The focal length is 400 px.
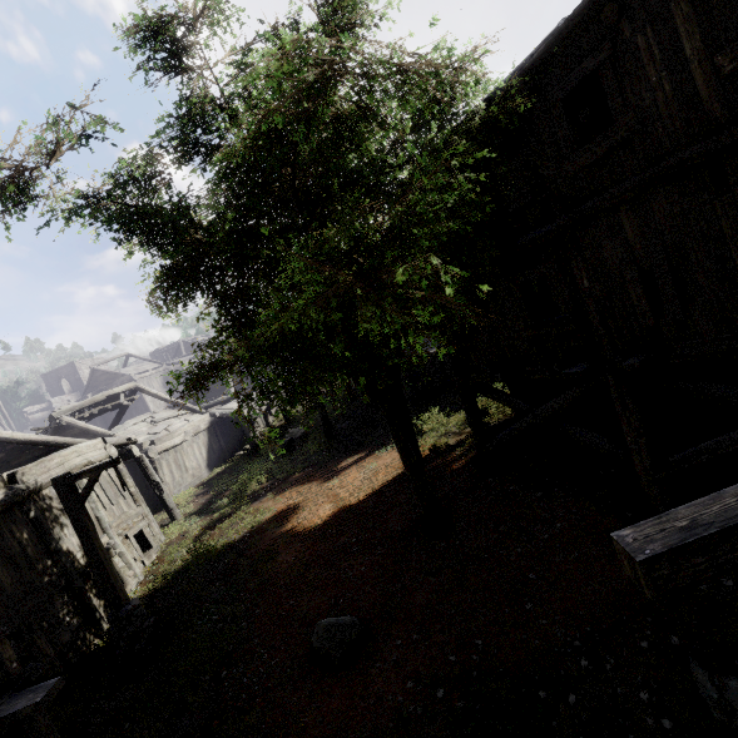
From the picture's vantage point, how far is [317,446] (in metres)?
20.7

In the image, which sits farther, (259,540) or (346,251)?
(259,540)

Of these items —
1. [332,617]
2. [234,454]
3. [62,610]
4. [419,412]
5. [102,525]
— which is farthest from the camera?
[234,454]

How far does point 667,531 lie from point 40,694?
853 cm

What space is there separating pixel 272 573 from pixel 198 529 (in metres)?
6.16

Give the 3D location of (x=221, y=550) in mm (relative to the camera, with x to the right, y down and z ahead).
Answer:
(-4936, 6065, 13701)

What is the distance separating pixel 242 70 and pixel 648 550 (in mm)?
8375

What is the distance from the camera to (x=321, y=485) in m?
16.1

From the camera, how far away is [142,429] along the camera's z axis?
22064mm

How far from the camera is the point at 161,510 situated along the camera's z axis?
2055cm

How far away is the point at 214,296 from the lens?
964 centimetres

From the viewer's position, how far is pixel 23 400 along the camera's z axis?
5931 cm

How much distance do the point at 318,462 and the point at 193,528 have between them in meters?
5.61

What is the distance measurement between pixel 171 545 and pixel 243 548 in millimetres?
4245

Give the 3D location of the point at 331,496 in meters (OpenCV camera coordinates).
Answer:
(-1.35, 4.63, 14.73)

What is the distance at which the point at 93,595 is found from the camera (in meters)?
11.9

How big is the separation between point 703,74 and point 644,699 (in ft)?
27.0

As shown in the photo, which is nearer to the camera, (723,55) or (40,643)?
(723,55)

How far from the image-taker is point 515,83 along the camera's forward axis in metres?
7.27

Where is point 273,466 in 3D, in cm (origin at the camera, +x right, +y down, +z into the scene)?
(-472, 484, 2018)

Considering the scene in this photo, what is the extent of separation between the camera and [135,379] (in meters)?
46.2

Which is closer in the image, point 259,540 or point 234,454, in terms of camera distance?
point 259,540

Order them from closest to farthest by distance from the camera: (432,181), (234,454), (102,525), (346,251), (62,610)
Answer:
(432,181), (346,251), (62,610), (102,525), (234,454)
